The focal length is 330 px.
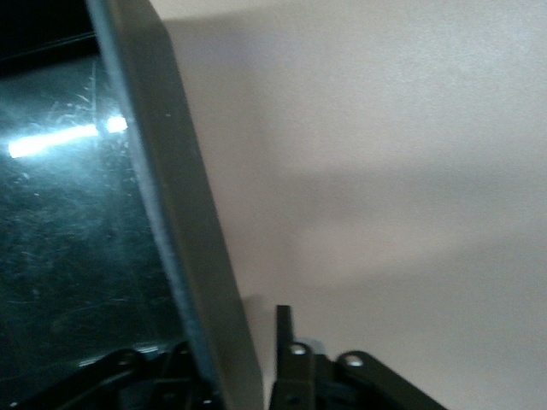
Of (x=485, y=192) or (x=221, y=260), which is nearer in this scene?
(x=221, y=260)

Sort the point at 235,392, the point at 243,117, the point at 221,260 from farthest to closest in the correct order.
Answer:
the point at 243,117 → the point at 221,260 → the point at 235,392

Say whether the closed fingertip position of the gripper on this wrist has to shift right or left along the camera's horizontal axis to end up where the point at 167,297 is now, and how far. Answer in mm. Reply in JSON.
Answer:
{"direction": "left", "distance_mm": 48}

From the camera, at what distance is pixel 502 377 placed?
0.198 metres

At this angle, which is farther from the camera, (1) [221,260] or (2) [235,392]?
(1) [221,260]

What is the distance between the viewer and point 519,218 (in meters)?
0.183

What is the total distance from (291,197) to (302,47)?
3.09 inches

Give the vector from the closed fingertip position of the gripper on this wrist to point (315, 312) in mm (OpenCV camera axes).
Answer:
(34, 2, 28)

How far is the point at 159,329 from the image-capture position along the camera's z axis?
18.3 cm

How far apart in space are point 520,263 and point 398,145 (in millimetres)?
99

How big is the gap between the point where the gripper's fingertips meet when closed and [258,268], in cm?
3.4

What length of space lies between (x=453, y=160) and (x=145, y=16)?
16.1 cm

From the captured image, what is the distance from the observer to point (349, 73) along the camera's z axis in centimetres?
17.2

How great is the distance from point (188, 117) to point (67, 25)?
0.216 ft

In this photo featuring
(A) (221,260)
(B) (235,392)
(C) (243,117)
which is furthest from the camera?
(C) (243,117)

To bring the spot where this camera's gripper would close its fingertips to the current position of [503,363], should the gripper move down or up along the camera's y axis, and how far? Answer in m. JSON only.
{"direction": "down", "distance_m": 0.035}

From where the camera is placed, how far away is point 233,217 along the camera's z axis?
0.184 meters

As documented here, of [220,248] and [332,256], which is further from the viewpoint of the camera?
[332,256]

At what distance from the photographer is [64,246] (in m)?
0.176

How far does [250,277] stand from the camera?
0.189 metres

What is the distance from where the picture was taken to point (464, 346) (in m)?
0.195

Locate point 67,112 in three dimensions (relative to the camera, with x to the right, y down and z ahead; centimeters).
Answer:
(-10.4, -4.7, 16.4)

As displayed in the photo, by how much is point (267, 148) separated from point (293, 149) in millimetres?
14

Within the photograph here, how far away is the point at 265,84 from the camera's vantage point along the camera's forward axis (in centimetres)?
17.3

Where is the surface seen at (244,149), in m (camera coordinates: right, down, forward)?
(-0.017, -0.030, 0.178)

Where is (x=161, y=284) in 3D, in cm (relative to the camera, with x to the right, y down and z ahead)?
(-6.2, 4.2, 18.0)

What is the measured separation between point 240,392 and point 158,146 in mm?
94
